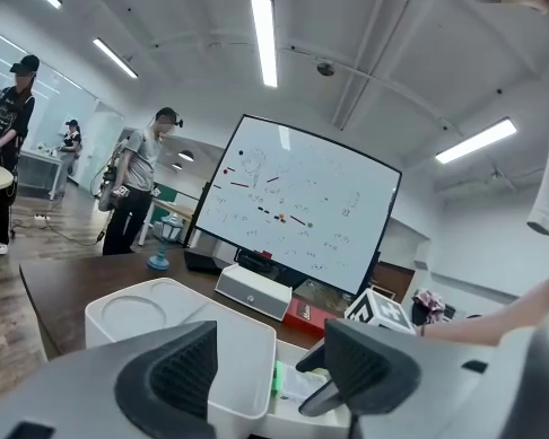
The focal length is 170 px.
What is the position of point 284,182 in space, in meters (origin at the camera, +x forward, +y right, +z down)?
(1.078, 0.061, -0.238)

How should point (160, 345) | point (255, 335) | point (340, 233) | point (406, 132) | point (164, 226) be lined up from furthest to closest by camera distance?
1. point (406, 132)
2. point (340, 233)
3. point (164, 226)
4. point (255, 335)
5. point (160, 345)

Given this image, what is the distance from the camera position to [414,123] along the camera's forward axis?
223.7 cm

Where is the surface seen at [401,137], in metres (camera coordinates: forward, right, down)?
(2.651, 2.370, -1.594)

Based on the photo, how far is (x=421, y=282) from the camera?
278.6 cm

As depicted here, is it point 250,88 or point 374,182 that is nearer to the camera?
point 374,182

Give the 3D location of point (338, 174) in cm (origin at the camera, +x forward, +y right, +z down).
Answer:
(104.8, 40.7, -29.3)

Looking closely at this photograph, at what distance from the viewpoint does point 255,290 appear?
1.657 ft

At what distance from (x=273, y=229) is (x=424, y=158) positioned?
11.557 ft

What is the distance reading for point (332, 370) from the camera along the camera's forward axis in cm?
7.1

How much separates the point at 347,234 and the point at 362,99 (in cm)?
254.9

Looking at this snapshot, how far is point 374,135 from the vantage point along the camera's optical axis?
9.805 feet

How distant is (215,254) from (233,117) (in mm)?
2741

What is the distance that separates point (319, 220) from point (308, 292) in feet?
10.174

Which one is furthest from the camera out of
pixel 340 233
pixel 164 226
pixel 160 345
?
pixel 340 233

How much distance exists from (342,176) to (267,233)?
60.2cm

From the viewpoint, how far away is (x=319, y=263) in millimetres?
1001

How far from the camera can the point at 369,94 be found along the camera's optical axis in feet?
6.882

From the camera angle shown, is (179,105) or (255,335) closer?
(255,335)

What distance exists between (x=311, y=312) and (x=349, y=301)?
4.156 metres

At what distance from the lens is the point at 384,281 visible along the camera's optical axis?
373.4cm

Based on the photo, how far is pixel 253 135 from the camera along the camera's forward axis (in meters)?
1.136

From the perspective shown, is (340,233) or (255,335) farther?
(340,233)
